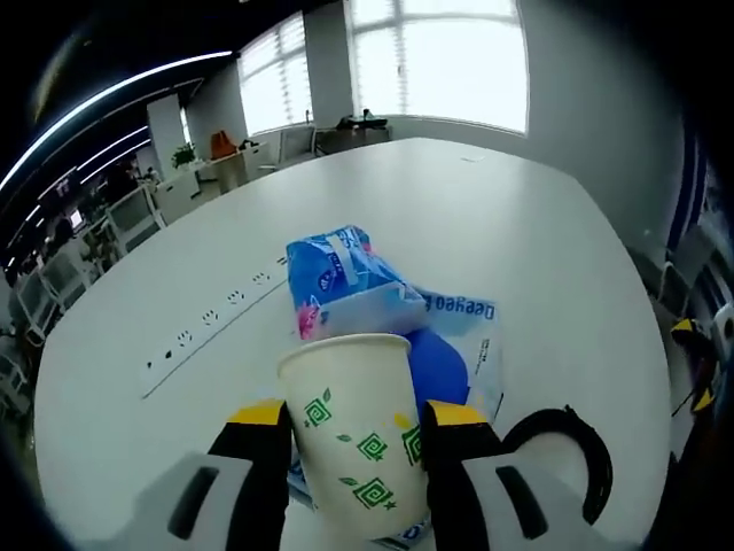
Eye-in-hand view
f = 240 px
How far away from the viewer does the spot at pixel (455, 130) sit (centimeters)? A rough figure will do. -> Approximately 181 centimeters.
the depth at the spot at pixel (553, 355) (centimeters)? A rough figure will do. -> Close to 19 centimeters.
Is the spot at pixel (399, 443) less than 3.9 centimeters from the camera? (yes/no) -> no
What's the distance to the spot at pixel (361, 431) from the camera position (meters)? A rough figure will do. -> It's roughly 0.08 meters from the lens.
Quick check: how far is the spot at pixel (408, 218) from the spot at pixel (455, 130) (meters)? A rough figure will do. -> Around 2.12 meters.
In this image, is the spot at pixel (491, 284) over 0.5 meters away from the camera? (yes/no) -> no
